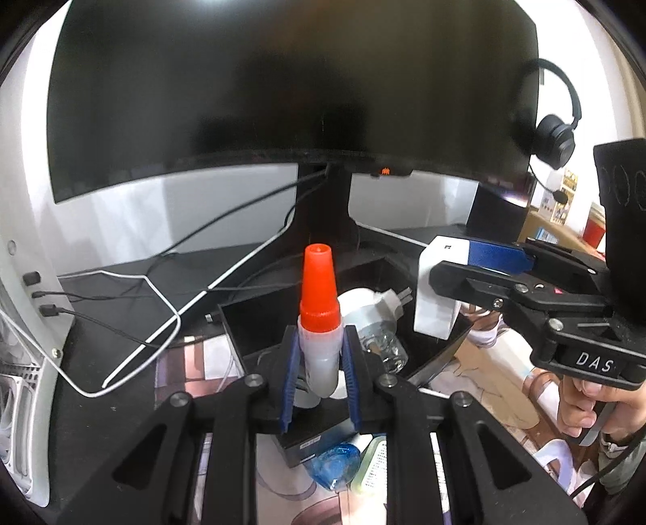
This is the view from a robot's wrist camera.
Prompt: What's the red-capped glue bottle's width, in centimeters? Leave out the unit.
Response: 2

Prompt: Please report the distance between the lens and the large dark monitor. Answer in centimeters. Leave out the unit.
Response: 11

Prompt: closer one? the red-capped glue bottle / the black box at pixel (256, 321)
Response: red-capped glue bottle

